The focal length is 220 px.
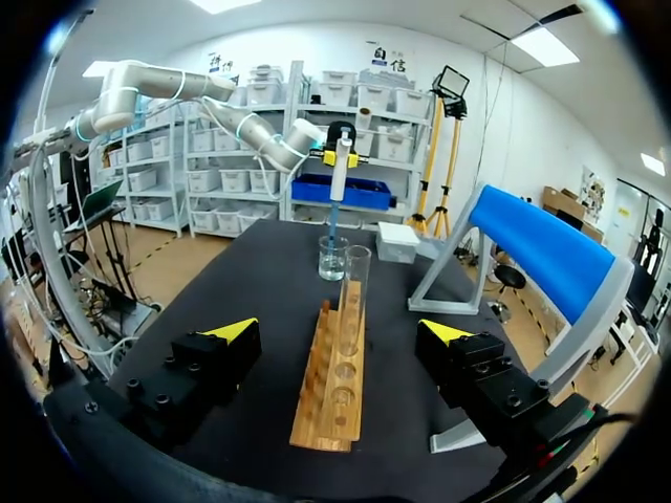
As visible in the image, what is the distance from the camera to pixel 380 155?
67.59 inches

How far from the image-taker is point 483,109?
178.9cm

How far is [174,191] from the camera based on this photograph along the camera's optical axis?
1.92 meters

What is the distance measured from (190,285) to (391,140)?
170.4cm

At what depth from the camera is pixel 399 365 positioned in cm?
29.5

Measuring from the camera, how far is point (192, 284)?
0.40 m

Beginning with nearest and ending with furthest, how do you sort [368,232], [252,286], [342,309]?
[342,309] → [252,286] → [368,232]

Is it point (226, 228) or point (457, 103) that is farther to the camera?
point (226, 228)

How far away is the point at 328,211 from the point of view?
7.086 feet

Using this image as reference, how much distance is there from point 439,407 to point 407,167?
1.79 meters

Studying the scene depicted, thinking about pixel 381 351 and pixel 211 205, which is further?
pixel 211 205

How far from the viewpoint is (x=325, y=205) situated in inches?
74.64

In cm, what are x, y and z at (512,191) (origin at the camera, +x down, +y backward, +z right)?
(-69.5, -215.8, 222.1)

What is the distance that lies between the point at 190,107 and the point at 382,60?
81.55 inches

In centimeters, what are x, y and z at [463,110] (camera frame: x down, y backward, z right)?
(-115.3, -141.8, 106.1)

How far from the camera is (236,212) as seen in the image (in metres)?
2.02

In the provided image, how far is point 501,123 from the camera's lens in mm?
1826

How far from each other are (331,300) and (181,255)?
6.879 feet

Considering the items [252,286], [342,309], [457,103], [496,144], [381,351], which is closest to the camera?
[342,309]

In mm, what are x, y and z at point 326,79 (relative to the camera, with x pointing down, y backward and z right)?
(-1433, -1517, -117)

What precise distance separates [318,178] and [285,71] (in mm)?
1321

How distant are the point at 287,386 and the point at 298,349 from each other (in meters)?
0.07
